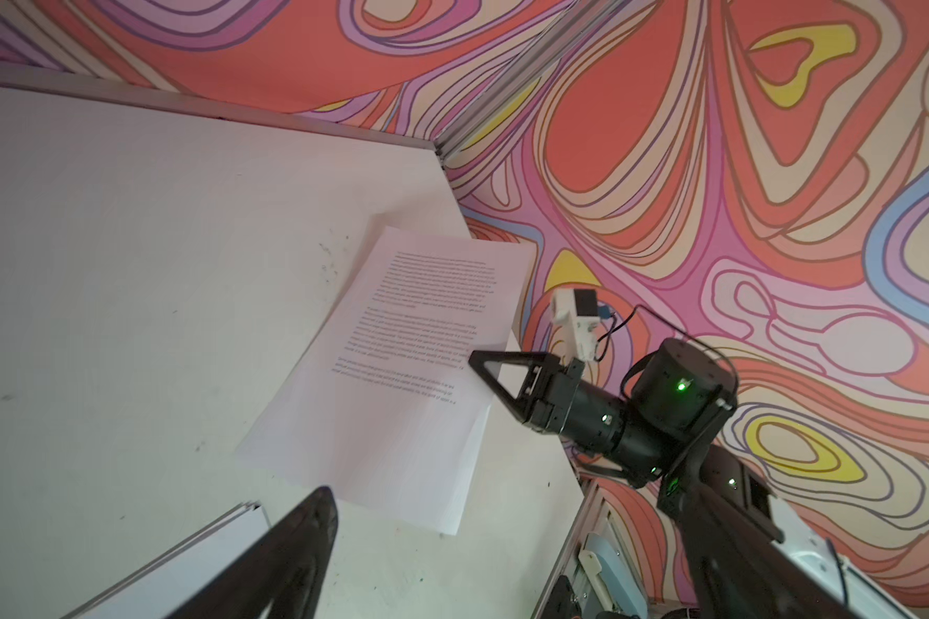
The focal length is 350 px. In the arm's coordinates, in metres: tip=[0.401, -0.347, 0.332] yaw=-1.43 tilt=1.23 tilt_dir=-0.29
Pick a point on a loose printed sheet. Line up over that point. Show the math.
Loose printed sheet: at (402, 349)
Where the gripper would land: (183, 540)
Error right in the picture ≈ 0.118 m
Error up in the picture ≈ 0.172 m
Picture right, in the arm's axes = (cos(yaw), sin(yaw)) = (cos(-1.43), sin(-1.43)) = (0.140, -0.990)
Picture up, in the arm's axes = (-sin(yaw), cos(yaw)) = (0.990, 0.140)
Move = error right × picture right + error up × picture up = 0.118 × (0.140, -0.990) + 0.172 × (0.990, 0.140) = (0.187, -0.093) m
Goal = tip + move = (0.401, -0.347) + (0.187, -0.093) = (0.588, -0.440) m
Length of the move = √(0.187² + (-0.093)²) = 0.209 m
Lined up before the move (within 0.02 m)? 0.209 ≥ 0.02, so no
